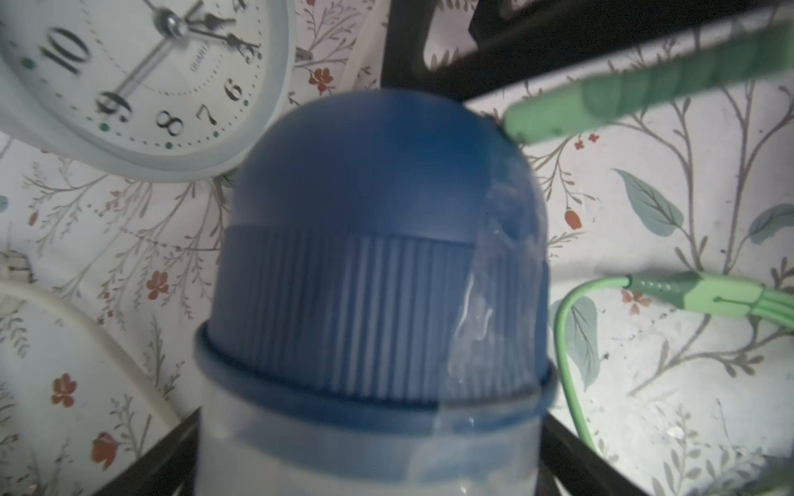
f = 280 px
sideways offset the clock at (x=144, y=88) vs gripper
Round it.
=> Left by 7 centimetres.
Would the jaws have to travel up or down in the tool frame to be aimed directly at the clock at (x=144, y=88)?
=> Up.
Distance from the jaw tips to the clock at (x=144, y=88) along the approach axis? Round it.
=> 4 centimetres.
